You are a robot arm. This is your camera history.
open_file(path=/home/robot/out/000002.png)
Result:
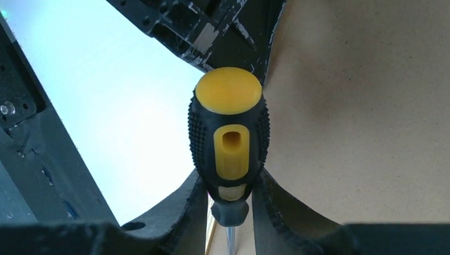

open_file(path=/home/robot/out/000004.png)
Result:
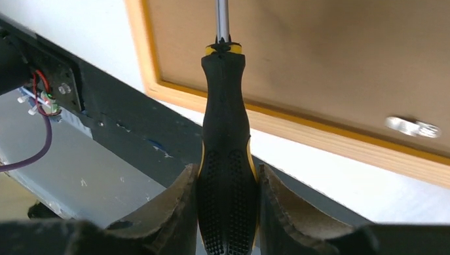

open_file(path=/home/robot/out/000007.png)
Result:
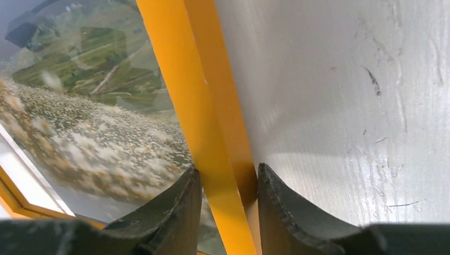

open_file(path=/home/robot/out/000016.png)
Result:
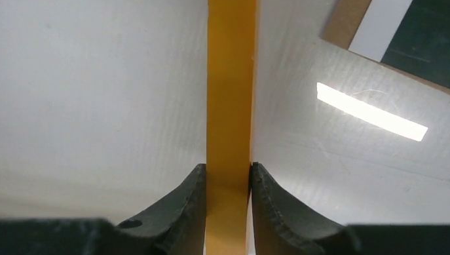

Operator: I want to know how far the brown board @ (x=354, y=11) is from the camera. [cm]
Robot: 13.9
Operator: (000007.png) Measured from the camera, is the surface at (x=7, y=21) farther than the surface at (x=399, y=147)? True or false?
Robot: True
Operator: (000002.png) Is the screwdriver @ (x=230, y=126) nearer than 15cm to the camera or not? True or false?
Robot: True
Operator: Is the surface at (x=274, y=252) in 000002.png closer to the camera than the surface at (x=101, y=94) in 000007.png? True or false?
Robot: True
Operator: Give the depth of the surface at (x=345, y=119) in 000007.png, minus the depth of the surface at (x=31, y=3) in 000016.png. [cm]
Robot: -5.6
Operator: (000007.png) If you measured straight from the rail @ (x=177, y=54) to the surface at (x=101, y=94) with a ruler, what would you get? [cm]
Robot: 10.6
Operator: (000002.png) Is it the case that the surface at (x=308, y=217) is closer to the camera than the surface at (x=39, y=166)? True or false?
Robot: True
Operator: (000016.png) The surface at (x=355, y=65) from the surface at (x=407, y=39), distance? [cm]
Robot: 2.6
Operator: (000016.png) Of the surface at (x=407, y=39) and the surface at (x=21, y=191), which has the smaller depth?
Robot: surface at (x=407, y=39)
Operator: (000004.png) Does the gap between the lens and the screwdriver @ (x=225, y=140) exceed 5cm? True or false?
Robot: True
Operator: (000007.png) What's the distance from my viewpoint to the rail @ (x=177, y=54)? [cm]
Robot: 10.8
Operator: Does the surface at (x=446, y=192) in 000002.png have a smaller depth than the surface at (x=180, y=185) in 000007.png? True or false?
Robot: False
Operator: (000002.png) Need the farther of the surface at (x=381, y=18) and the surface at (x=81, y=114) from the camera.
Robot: surface at (x=81, y=114)
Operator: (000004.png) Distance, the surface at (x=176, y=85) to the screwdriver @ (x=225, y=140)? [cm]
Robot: 13.9
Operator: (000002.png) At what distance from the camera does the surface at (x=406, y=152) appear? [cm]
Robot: 17.2
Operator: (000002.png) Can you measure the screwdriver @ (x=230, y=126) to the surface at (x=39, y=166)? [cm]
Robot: 30.9
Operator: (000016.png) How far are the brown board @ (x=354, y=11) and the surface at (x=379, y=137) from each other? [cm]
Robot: 6.8
